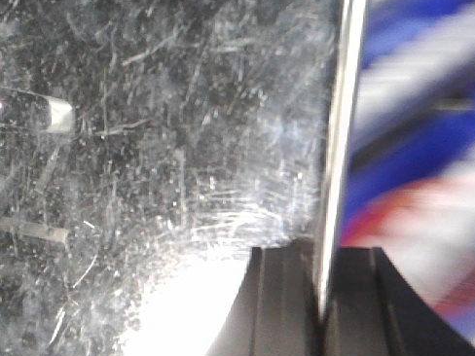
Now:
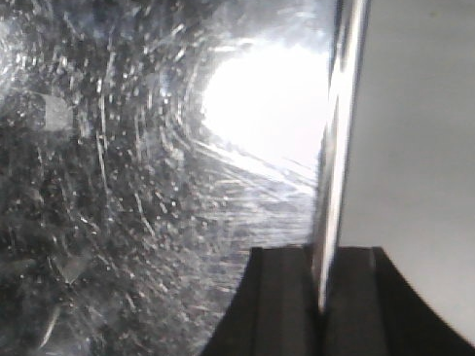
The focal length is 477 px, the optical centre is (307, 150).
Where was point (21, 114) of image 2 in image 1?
[24, 114]
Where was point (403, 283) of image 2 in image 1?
on the gripper
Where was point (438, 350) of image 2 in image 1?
on the gripper
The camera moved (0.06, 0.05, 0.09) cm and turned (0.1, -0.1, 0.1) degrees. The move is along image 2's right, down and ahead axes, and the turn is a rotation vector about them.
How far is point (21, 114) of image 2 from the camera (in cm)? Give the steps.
Match in image 1: (24, 114)
Lens distortion: small
Without the rotation = (24, 114) rotated by (-0.1, 0.1, -0.1) degrees = (25, 115)
Parallax in x = 25 − 21 = 4 px, too small to triangulate
Depth ≈ 21.3 cm
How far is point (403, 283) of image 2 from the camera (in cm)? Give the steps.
Match in image 1: it moves with the camera, so can't triangulate
Depth ≈ 9.6 cm
